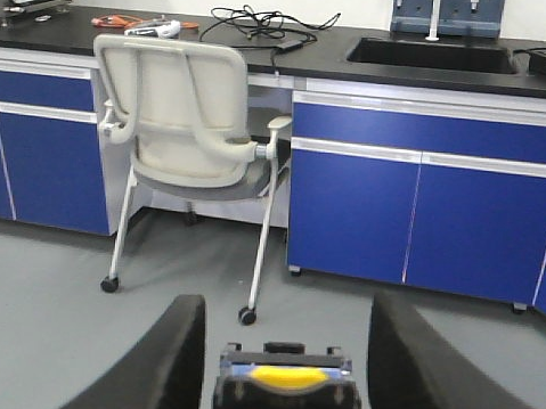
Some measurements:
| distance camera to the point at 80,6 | 245.3 cm. |
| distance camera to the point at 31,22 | 209.5 cm. |
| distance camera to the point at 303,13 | 225.3 cm. |
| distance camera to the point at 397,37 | 205.7 cm. |
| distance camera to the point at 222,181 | 164.7 cm. |
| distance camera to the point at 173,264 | 206.2 cm. |
